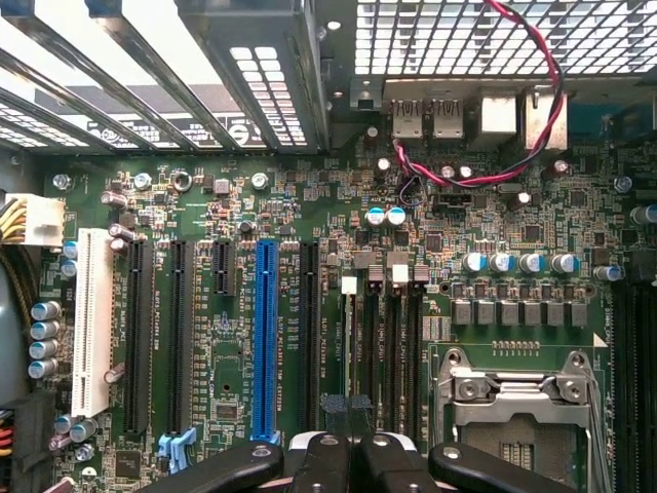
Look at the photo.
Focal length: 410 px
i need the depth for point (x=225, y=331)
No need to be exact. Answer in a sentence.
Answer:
Point (x=225, y=331) lies at roughly 20 centimetres from the camera.
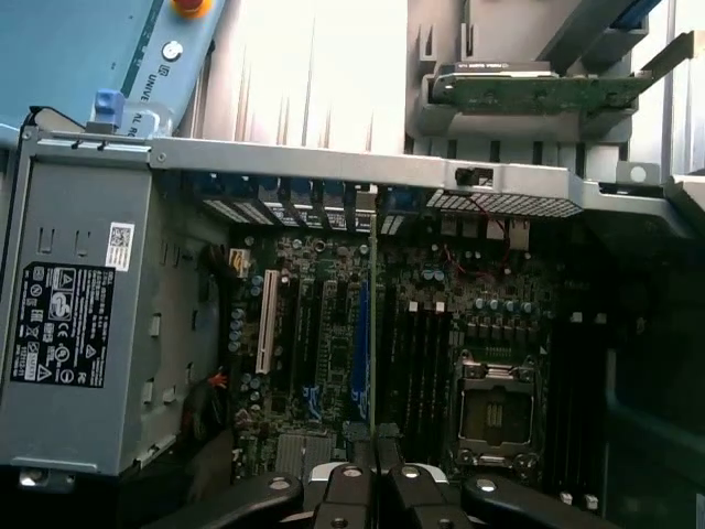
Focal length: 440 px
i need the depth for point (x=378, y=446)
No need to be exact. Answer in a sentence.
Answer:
Point (x=378, y=446) lies at roughly 13 centimetres from the camera.
